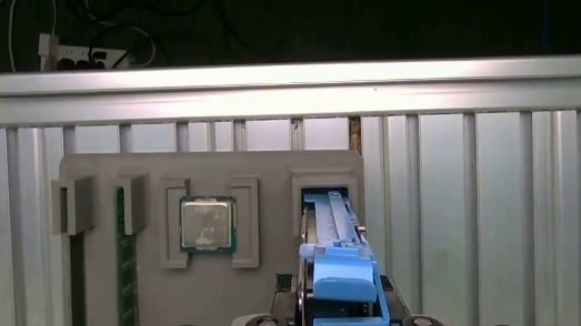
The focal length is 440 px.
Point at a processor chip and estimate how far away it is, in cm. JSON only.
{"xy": [207, 223], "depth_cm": 28.6}
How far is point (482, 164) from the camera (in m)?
0.307
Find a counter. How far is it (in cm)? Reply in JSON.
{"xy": [488, 218], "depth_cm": 30.8}
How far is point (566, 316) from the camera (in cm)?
31.0
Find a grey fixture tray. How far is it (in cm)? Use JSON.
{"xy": [266, 175], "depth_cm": 29.6}
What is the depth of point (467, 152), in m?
0.307
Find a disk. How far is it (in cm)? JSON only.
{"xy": [330, 235], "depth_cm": 18.1}
